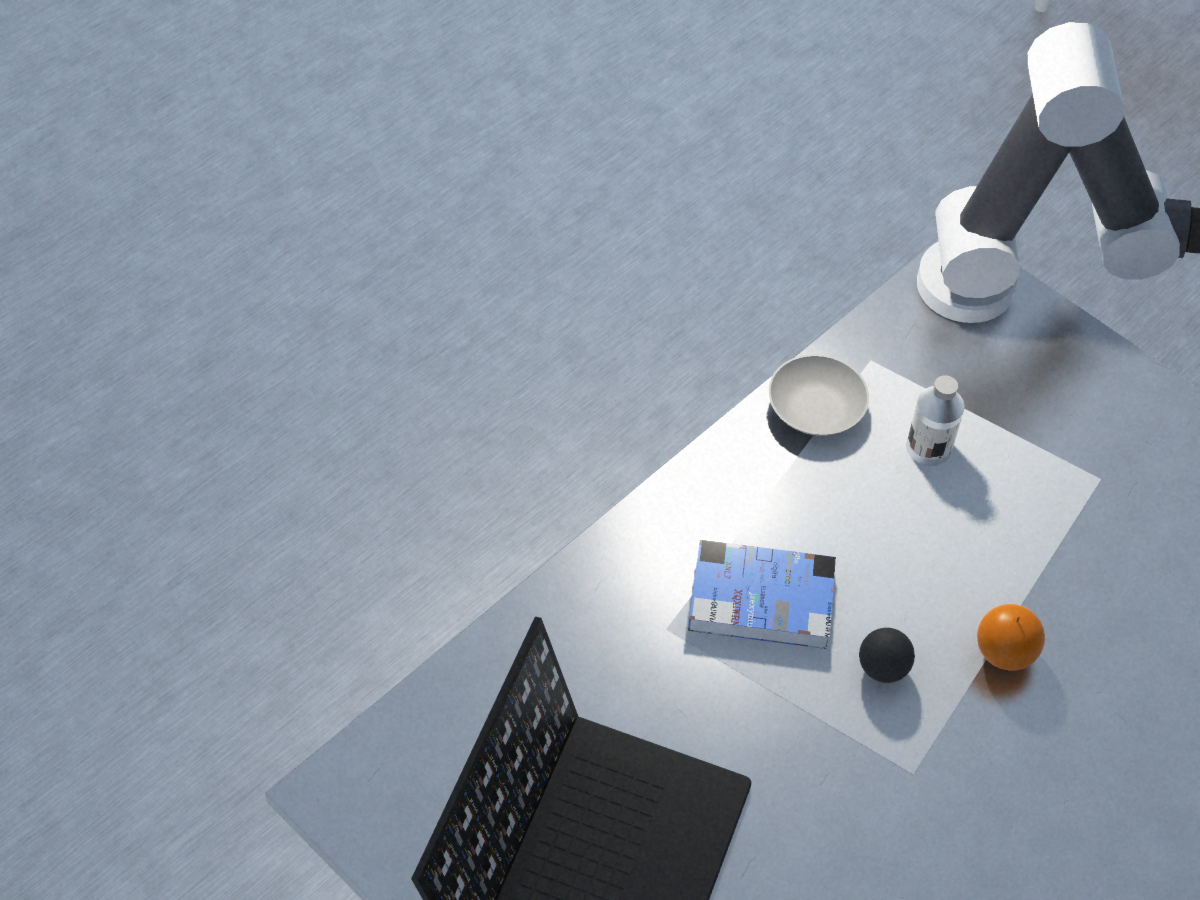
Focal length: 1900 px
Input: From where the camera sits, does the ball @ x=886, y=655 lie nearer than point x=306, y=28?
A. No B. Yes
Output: B.
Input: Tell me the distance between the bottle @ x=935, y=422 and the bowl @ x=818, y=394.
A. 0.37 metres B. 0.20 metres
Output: B.
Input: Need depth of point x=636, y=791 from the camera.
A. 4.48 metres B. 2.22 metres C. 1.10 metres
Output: B.
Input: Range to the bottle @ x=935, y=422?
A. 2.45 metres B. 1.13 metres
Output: A.
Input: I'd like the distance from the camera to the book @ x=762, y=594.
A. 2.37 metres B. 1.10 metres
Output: A.
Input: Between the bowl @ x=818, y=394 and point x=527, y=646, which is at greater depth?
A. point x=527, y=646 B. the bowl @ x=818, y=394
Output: B.
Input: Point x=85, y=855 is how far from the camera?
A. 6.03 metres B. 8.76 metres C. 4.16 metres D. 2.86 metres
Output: D.
